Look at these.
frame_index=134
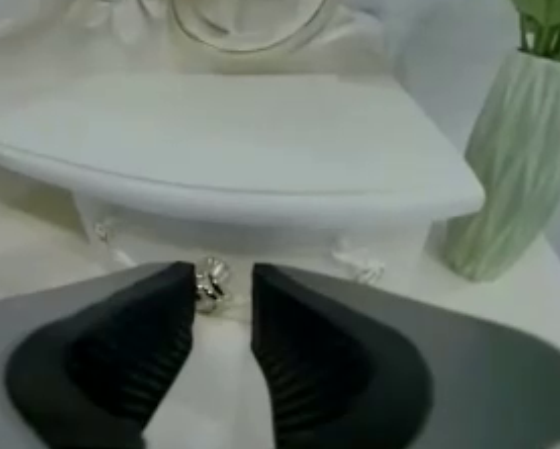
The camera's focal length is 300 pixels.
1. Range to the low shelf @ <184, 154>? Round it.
approximately 11cm
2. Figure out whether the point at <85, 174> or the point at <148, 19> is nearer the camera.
the point at <85, 174>
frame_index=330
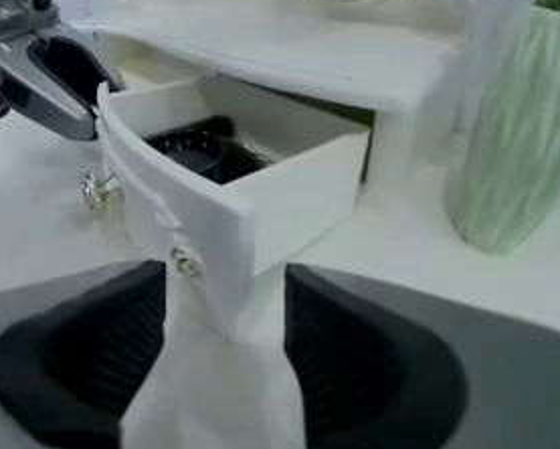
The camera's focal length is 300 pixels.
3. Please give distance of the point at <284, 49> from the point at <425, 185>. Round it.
approximately 14cm
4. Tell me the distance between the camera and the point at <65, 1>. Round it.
approximately 79cm
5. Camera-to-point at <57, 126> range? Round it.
approximately 17cm
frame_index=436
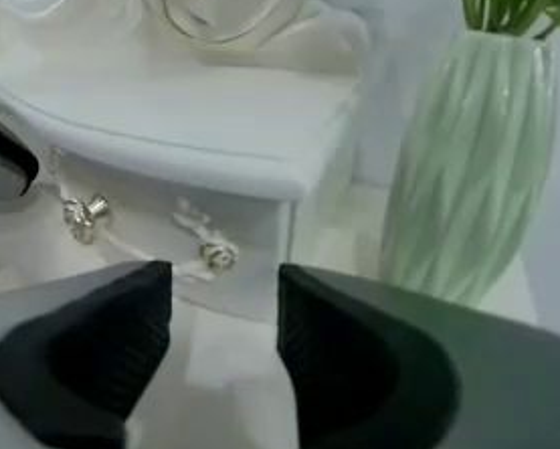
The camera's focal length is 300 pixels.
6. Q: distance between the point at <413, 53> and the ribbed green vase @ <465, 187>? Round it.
approximately 14cm
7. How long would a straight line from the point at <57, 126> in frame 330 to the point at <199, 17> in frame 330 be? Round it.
approximately 23cm
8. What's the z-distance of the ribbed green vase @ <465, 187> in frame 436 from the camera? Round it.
approximately 9cm
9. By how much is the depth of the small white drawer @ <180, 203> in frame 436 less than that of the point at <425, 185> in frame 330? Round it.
10cm
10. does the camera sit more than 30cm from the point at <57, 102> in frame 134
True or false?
false
